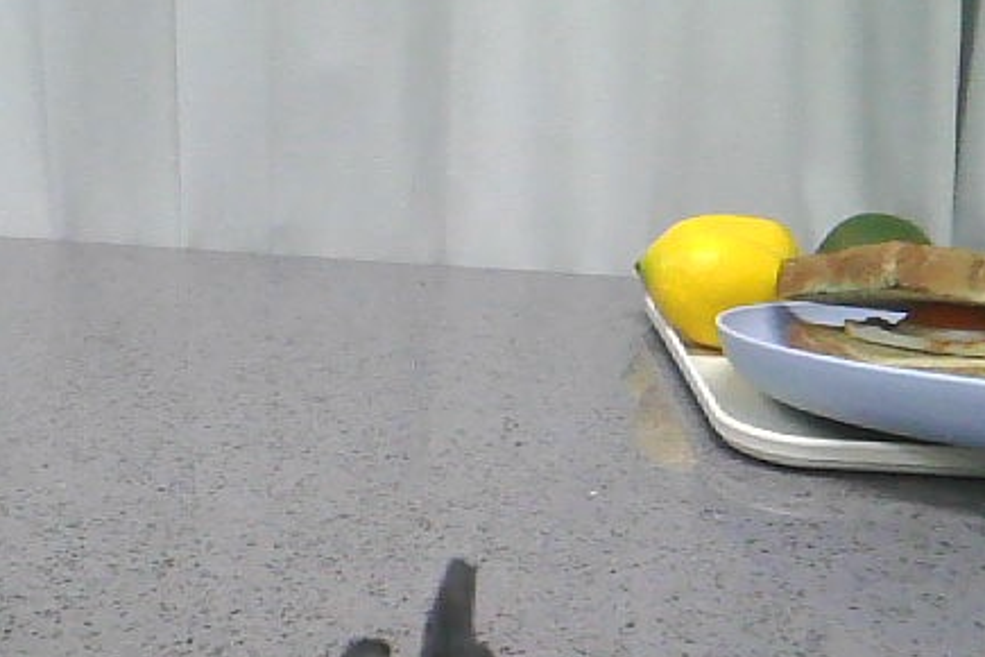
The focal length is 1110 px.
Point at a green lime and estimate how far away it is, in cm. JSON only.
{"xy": [877, 225], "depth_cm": 62.0}
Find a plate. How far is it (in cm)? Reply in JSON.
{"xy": [963, 411], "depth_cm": 38.9}
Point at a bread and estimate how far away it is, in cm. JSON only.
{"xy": [884, 270], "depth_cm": 44.3}
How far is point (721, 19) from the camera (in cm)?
71.5
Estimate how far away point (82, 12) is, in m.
0.732
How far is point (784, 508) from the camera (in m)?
0.405
